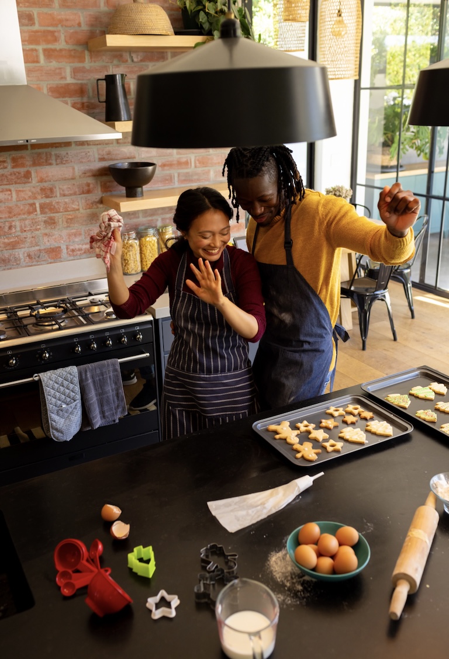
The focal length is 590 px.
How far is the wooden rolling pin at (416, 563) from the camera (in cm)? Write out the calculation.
Edge pixels: (434, 494), (392, 620)
True span ≈ 25.8 cm
Span in pixels = √((434 - 392)² + (620 - 494)²) = 133 px
Depth = focal length × true span / span in pixels = 590 × 25.8 / 133 = 114.5 cm
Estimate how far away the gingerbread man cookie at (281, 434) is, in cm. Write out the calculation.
Edge pixels: (275, 424), (296, 443)
True span ≈ 8.1 cm
Span in pixels = √((296 - 275)² + (443 - 424)²) = 28 px
Depth = focal length × true span / span in pixels = 590 × 8.1 / 28 = 170.7 cm
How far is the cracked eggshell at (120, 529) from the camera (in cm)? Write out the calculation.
Edge pixels: (110, 530), (129, 530)
True span ≈ 4.4 cm
Span in pixels = 129 - 110 = 19 px
Depth = focal length × true span / span in pixels = 590 × 4.4 / 19 = 136.6 cm
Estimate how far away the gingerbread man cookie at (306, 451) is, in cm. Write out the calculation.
Edge pixels: (292, 446), (320, 452)
True span ≈ 7.7 cm
Span in pixels = √((320 - 292)² + (452 - 446)²) = 29 px
Depth = focal length × true span / span in pixels = 590 × 7.7 / 29 = 156.7 cm
